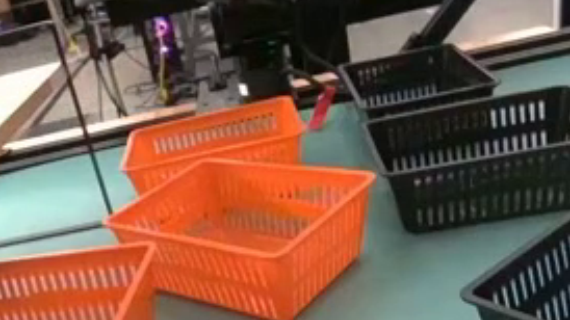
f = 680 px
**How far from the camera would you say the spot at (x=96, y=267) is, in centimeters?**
43.0

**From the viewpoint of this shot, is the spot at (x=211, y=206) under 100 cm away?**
Yes

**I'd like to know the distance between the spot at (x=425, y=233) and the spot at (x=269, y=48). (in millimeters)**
333

